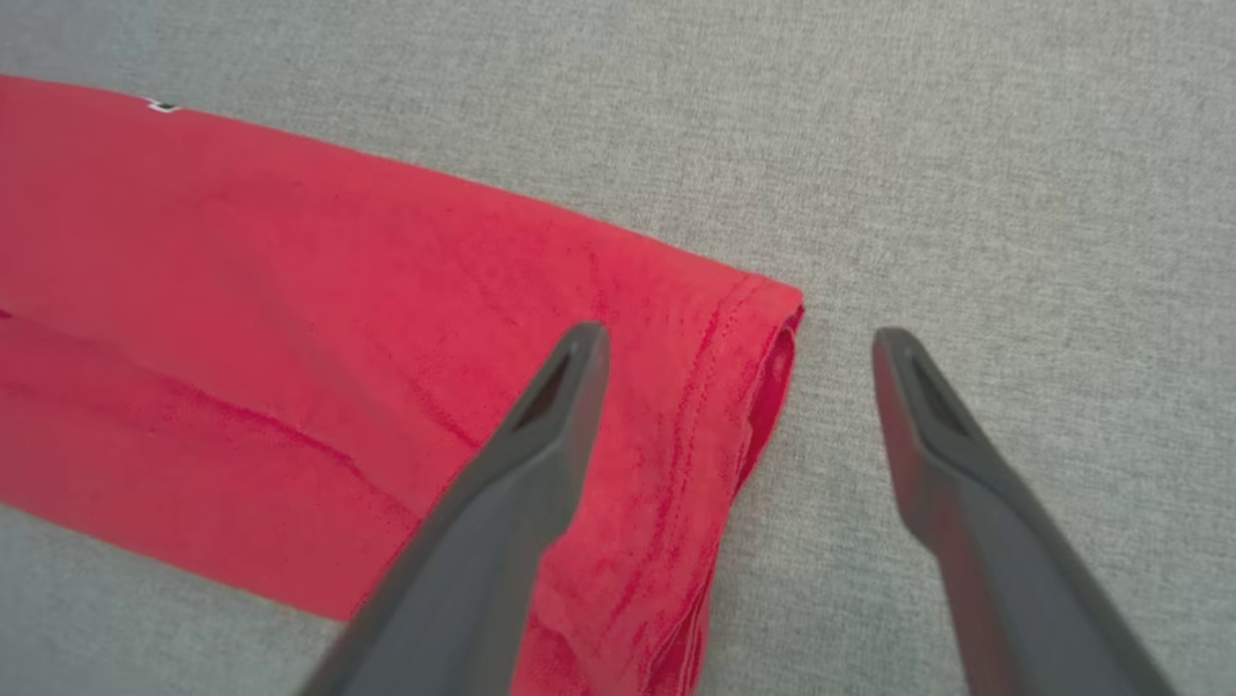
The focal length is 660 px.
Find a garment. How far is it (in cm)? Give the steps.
Location: (215, 316)
Opposite edges: (200, 574), (343, 150)
Span in pixels = sqrt((343 - 200)**2 + (574 - 150)**2) = 447 px
Real span ~ 13.4 cm
Depth = focal length * real span / span in pixels = 660 * 13.4 / 447 = 19.8 cm
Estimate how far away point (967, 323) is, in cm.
18.4
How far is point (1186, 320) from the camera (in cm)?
17.9
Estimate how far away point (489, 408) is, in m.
0.179
